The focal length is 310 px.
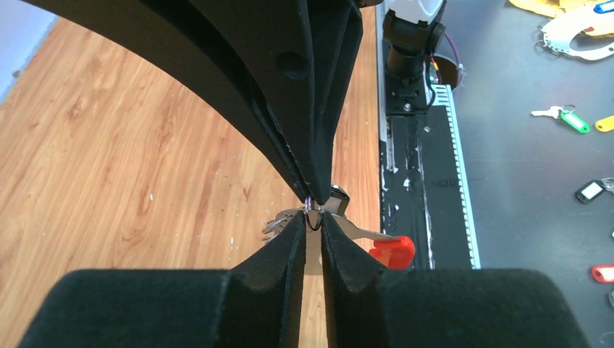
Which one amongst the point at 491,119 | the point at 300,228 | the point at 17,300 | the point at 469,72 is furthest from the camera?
the point at 469,72

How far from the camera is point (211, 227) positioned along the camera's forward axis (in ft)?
1.51

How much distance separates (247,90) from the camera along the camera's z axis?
89 millimetres

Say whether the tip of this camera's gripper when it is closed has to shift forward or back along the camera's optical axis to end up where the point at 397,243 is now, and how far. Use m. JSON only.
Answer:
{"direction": "forward", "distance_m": 0.028}

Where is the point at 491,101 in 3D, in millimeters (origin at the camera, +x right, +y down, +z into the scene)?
(313, -131, 541)

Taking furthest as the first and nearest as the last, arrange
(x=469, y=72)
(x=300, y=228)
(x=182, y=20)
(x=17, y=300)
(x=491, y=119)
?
(x=469, y=72)
(x=491, y=119)
(x=17, y=300)
(x=300, y=228)
(x=182, y=20)

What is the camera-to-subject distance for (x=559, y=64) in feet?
1.88

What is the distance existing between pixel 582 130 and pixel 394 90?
308 millimetres

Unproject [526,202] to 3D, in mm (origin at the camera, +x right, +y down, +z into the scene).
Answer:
(314, 37, 455)

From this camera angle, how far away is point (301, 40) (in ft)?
0.22

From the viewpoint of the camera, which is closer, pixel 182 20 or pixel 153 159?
pixel 182 20

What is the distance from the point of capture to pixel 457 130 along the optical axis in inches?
20.32

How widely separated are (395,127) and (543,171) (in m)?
0.23

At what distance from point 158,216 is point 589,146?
683 mm

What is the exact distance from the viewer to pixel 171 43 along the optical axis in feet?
0.23

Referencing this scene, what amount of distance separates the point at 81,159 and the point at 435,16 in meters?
0.60

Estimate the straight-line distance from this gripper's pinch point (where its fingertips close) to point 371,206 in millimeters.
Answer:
327

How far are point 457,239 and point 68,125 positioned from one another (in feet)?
2.23

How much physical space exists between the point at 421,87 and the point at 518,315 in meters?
0.57

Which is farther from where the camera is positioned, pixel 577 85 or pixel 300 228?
pixel 577 85

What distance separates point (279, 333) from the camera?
2.38 inches

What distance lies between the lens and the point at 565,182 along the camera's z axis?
18.40 inches

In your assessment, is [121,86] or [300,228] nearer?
[300,228]

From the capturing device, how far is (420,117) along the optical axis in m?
0.53

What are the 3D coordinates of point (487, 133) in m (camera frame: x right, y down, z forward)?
(0.289, -0.073, 0.513)

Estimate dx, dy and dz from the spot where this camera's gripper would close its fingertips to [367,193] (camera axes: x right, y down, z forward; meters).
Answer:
(0.084, 0.006, 0.325)

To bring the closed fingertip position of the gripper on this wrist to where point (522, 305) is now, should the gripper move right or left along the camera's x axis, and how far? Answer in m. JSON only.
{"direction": "right", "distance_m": 0.022}
